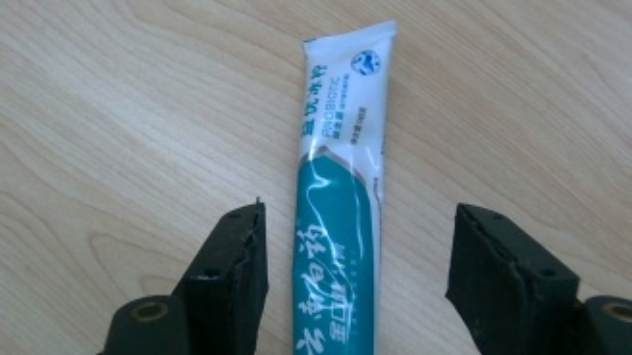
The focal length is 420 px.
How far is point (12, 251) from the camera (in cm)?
17.1
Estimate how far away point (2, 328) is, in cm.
16.4
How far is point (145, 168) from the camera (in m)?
0.18
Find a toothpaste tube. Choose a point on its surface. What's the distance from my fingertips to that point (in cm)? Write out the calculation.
Where the fingertips would meet: at (358, 232), depth ≈ 11.2 cm
Toothpaste tube: at (336, 271), depth ≈ 16.0 cm
Forward = object depth - fingertip depth = 16.0 - 11.2 = 4.8 cm
Right of the fingertips ≈ -0.5 cm
Down from the fingertips ≈ 1.7 cm
Distance = sqrt(forward^2 + right^2 + down^2) = sqrt(4.8^2 + (-0.5)^2 + 1.7^2) = 5.1 cm
